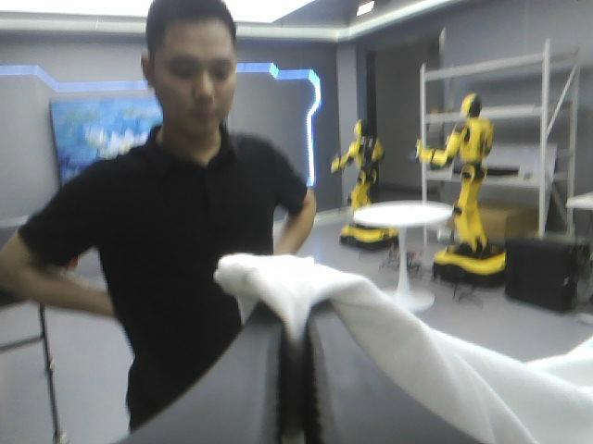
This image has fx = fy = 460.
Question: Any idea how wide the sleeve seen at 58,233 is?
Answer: about 100 mm

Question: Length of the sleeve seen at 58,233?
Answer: about 146 mm

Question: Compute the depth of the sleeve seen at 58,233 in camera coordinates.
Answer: about 743 mm

